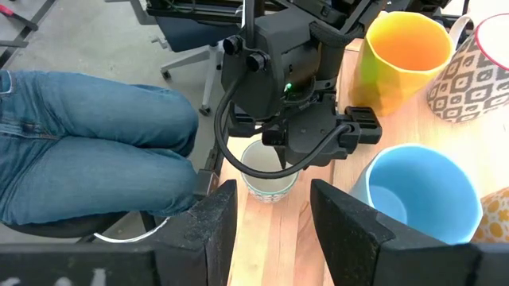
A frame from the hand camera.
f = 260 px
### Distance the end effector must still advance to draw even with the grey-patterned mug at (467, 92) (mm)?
180

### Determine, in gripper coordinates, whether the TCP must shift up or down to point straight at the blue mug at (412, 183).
down

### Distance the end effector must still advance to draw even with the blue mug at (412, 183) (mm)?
131

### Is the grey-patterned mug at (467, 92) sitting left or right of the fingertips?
right

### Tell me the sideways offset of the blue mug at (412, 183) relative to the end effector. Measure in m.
right: 0.151

